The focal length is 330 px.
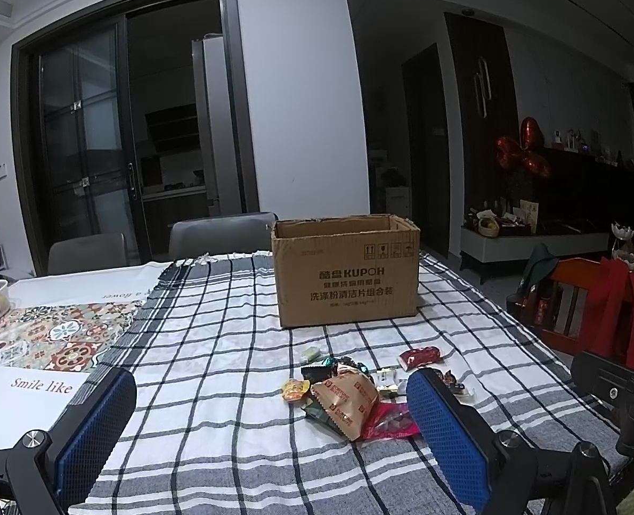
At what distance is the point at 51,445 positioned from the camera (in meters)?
0.050

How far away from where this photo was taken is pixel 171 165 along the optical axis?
3691 millimetres

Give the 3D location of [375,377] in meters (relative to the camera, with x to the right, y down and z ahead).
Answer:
(0.079, 0.152, 0.396)

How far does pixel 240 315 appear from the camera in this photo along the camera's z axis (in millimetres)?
583

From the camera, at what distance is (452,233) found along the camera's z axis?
2.940 meters

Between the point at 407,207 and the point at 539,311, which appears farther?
the point at 407,207

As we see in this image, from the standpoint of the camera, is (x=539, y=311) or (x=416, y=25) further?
(x=416, y=25)

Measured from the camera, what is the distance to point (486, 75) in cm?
223.4

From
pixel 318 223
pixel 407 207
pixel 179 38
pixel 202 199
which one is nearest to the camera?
pixel 318 223

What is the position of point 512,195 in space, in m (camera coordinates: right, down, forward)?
(1.800, -0.577, 2.578)

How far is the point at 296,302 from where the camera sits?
513 mm

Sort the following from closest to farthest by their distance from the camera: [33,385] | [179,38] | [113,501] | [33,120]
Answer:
[113,501], [33,385], [33,120], [179,38]

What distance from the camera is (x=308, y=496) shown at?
232mm

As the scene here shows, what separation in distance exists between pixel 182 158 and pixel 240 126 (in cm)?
250.6

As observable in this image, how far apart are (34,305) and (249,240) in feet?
2.286

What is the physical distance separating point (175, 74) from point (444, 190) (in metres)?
3.228

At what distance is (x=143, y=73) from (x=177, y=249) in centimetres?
339.5

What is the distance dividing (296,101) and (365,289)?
1.355 metres

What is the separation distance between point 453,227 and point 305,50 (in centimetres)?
211.1

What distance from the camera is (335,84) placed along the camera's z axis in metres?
1.550

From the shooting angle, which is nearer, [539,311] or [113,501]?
[113,501]

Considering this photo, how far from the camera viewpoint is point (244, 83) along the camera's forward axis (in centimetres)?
149.9

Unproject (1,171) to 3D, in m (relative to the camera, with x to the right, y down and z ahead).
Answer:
(-2.018, -0.627, 1.336)
